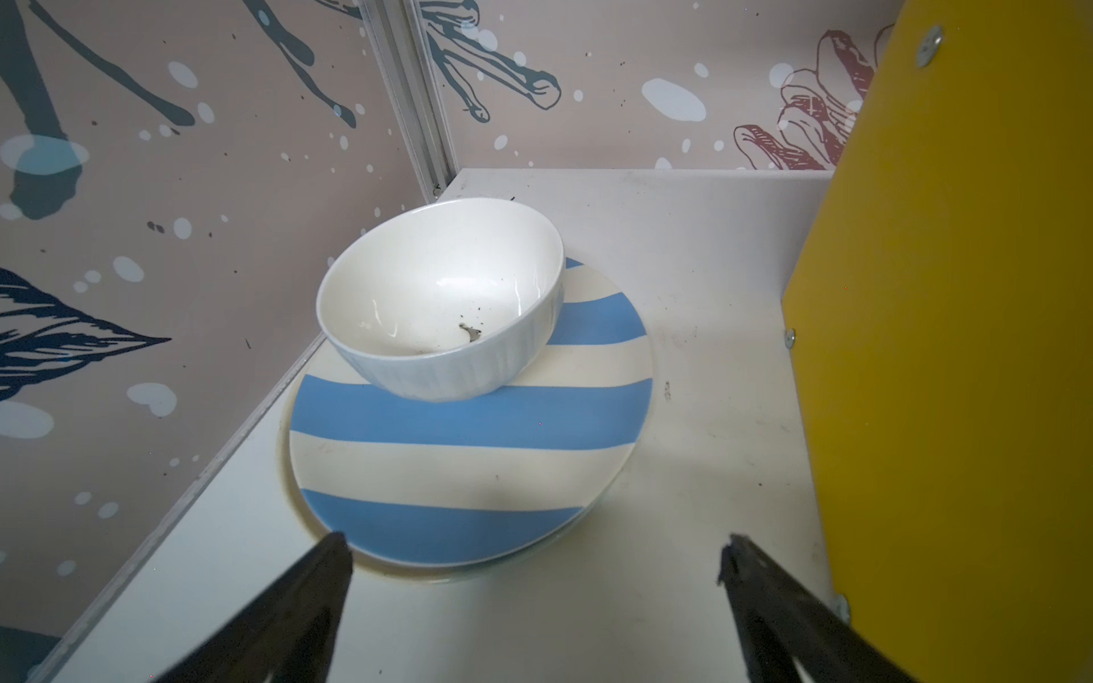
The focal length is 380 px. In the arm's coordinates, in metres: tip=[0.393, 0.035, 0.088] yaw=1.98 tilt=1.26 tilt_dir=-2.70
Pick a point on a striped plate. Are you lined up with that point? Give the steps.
Striped plate: at (442, 485)
Going straight down, the gripper lands at: (562, 624)
Gap right in the picture ≈ -0.055 m
Gap up in the picture ≈ 0.050 m
Picture right, in the arm's axes = (cos(yaw), sin(yaw)) = (cos(1.98), sin(1.98)) = (-0.398, 0.917)
Picture up, in the arm's axes = (-sin(yaw), cos(yaw)) = (-0.917, -0.398)
Move = gap right × picture right + gap up × picture up = -0.055 × (-0.398, 0.917) + 0.050 × (-0.917, -0.398) = (-0.024, -0.070) m
New position = tip + move = (0.393, 0.035) + (-0.024, -0.070) = (0.369, -0.035) m
Distance to move = √((-0.024)² + (-0.070)²) = 0.074 m
Lined up (within 0.02 m)? 0.074 ≥ 0.02, so no
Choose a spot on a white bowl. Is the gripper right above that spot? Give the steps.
White bowl: at (457, 268)
Going straight down, the gripper lands at: (562, 624)
Gap right in the picture ≈ -0.055 m
Gap up in the picture ≈ 0.162 m
Picture right, in the arm's axes = (cos(yaw), sin(yaw)) = (cos(1.98), sin(1.98)) = (-0.398, 0.917)
Picture up, in the arm's axes = (-sin(yaw), cos(yaw)) = (-0.917, -0.398)
Move = gap right × picture right + gap up × picture up = -0.055 × (-0.398, 0.917) + 0.162 × (-0.917, -0.398) = (-0.127, -0.115) m
New position = tip + move = (0.393, 0.035) + (-0.127, -0.115) = (0.266, -0.080) m
Distance to move = √((-0.127)² + (-0.115)²) = 0.171 m
Lined up (within 0.02 m)? 0.171 ≥ 0.02, so no
